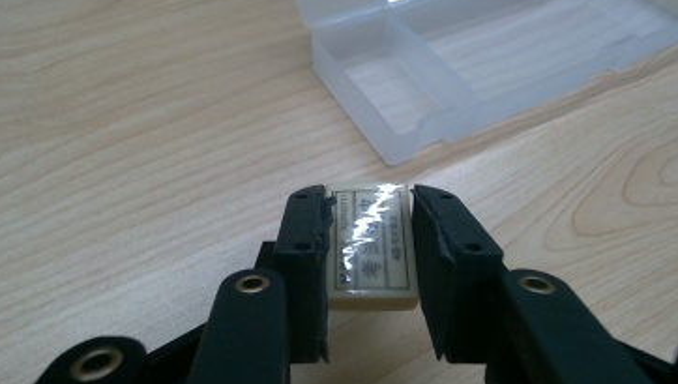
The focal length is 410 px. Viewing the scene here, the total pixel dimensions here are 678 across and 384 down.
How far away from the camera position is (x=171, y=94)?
0.600 feet

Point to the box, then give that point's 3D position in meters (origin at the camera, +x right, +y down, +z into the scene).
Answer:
(495, 57), at (0.080, -0.069, 0.211)

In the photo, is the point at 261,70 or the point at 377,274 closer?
the point at 377,274

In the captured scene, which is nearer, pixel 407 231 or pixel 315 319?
pixel 315 319

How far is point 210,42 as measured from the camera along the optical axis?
205 millimetres

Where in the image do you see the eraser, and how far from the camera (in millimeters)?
[373,248], 98 millimeters

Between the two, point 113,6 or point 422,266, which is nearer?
point 422,266

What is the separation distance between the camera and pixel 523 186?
0.543ft

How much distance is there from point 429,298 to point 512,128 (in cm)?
12.4

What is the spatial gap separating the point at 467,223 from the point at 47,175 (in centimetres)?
15.7

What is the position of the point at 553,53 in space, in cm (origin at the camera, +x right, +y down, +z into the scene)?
(11.2, -7.3, 21.6)

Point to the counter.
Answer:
(102, 141)

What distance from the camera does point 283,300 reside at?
68 millimetres

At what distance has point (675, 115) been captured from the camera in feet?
0.639

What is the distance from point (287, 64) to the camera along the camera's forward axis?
19.9cm

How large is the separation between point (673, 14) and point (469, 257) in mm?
269

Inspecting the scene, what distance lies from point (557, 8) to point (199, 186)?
225 millimetres

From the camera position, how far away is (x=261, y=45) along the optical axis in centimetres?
20.6

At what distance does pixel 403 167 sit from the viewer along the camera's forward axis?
0.167 m

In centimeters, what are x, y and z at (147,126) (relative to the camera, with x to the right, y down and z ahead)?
(-8.2, -2.8, 17.1)
